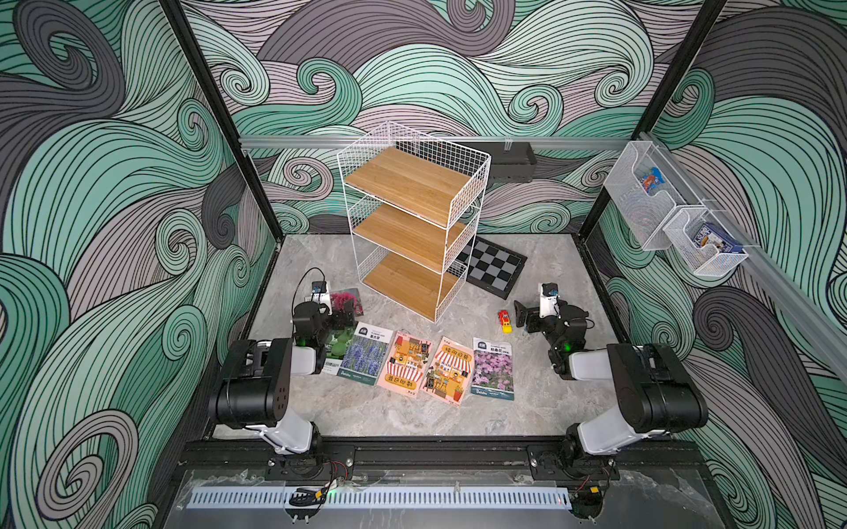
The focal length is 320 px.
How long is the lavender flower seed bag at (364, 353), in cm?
17.2
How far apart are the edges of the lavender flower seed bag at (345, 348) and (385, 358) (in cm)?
12.2
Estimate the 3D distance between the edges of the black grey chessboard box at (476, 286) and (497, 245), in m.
0.185
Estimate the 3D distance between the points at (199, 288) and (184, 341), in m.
0.136
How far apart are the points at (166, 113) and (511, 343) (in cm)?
104.9
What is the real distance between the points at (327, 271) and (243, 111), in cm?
54.2
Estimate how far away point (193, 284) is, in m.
0.809
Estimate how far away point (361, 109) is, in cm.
92.0
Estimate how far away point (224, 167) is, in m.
0.946
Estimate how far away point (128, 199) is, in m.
0.627
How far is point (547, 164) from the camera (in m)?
1.056
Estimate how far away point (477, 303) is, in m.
1.047
